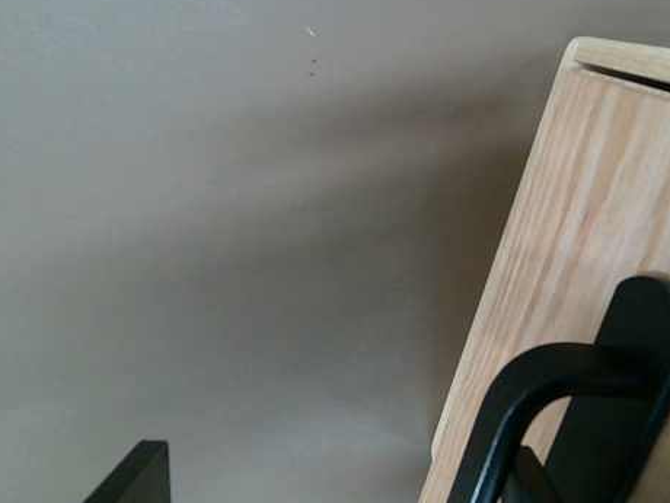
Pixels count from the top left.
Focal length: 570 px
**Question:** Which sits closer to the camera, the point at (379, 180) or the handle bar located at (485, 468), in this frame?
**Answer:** the handle bar located at (485, 468)

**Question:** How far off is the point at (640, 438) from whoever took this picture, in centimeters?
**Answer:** around 13.2 cm

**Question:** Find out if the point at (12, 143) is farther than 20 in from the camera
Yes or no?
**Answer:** no

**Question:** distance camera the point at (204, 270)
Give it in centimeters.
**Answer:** around 37.7 cm

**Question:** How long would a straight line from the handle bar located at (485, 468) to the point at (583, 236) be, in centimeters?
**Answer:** around 8.7 cm

